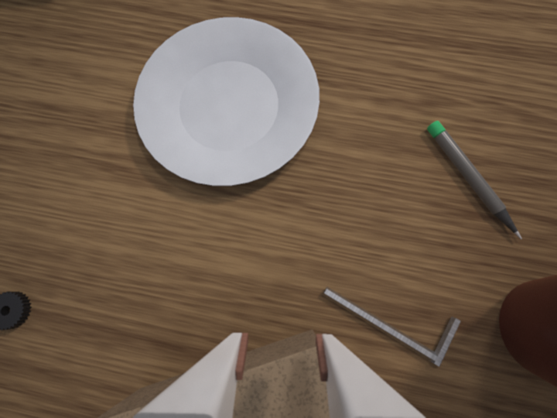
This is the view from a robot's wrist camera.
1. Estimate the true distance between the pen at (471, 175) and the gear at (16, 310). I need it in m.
Roughly 0.335 meters
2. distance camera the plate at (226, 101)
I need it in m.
Roughly 0.268 meters
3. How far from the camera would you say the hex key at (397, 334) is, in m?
Roughly 0.224 meters
